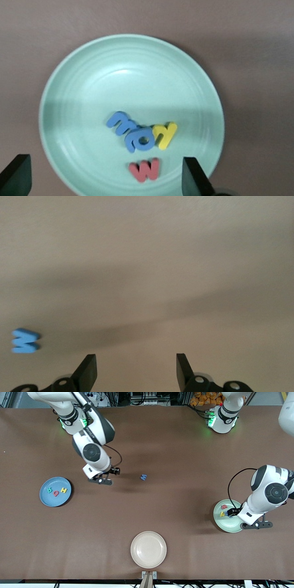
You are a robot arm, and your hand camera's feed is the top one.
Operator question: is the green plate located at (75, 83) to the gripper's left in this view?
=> yep
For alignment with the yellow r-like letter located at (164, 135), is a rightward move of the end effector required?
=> yep
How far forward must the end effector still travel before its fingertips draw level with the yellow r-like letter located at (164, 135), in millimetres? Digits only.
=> 123
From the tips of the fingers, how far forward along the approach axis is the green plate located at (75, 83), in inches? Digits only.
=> 5.4
